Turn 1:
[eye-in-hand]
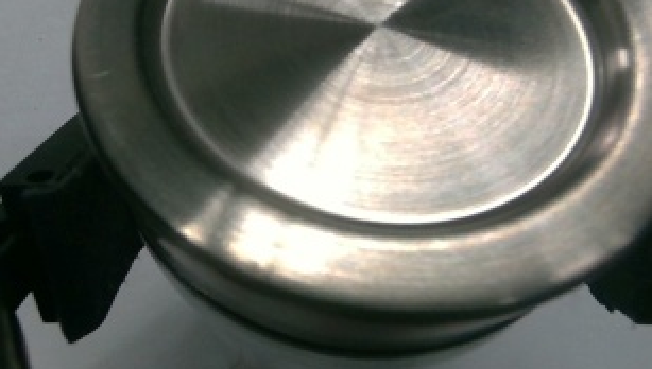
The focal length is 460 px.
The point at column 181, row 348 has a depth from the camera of 5.3 inches.
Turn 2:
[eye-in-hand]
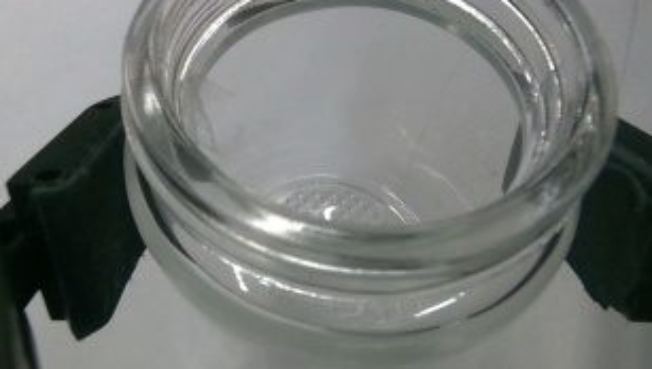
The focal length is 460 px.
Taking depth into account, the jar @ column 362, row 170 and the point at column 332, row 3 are 2.8 inches apart.
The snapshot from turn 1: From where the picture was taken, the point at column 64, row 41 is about 7.1 inches away.
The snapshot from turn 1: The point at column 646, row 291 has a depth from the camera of 3.0 inches.
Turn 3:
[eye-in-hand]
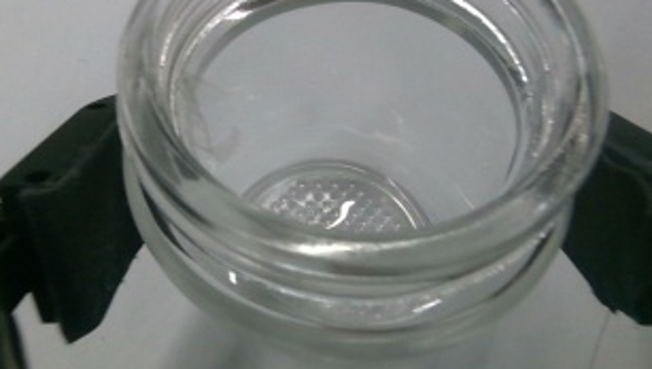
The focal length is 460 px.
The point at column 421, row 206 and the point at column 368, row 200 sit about 0.7 inches from each other.
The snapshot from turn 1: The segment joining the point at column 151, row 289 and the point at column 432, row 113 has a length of 4.4 inches.
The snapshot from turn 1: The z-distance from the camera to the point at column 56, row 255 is 2.8 inches.
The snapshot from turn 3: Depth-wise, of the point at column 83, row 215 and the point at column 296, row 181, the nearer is the point at column 83, row 215.
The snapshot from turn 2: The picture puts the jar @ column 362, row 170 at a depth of 7.1 inches.
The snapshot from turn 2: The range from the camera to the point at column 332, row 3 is 4.9 inches.
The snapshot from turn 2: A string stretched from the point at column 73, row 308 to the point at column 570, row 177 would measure 3.3 inches.
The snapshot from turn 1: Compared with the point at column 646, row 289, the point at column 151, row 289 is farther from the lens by 2.6 inches.
